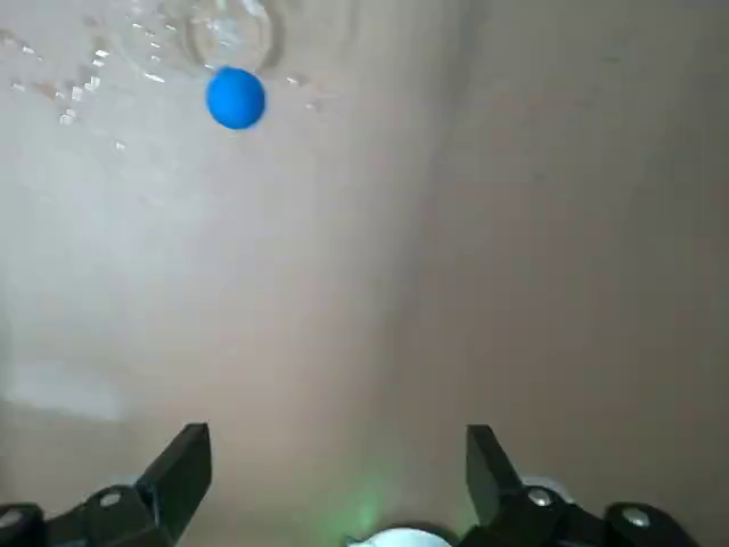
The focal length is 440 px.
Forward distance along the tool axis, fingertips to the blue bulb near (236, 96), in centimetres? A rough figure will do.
11

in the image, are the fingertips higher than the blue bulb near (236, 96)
no

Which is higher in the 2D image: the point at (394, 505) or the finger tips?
the finger tips

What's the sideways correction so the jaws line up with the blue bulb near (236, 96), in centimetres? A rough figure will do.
left: 7

